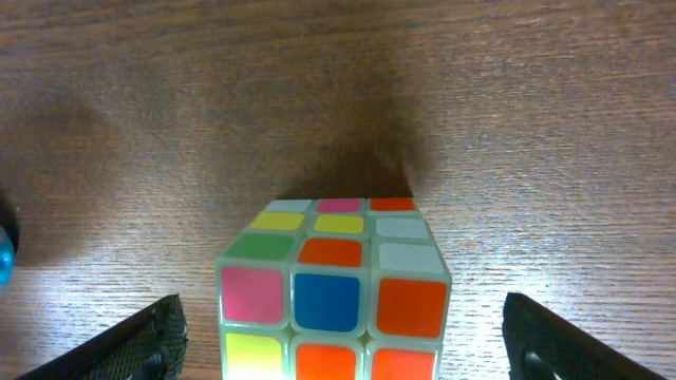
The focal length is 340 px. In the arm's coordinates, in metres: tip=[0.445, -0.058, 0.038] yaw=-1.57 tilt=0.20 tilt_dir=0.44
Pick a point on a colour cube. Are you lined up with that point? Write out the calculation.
Colour cube: at (334, 276)
Going straight down, the gripper lands at: (334, 314)
Error right in the picture ~ 0.001 m
Error up in the picture ~ 0.019 m
Picture right, in the arm's axes = (cos(yaw), sin(yaw)) = (cos(-1.57), sin(-1.57)) = (0.001, -1.000)
Picture up, in the arm's axes = (-sin(yaw), cos(yaw)) = (1.000, 0.001)
Move = error right * picture right + error up * picture up = 0.001 * (0.001, -1.000) + 0.019 * (1.000, 0.001) = (0.019, -0.001) m
Goal = tip + move = (0.445, -0.058) + (0.019, -0.001) = (0.464, -0.059) m
Distance to move = sqrt(0.019**2 + (-0.001)**2) = 0.019 m
Lined up (within 0.02 m)? 0.019 < 0.02, so yes
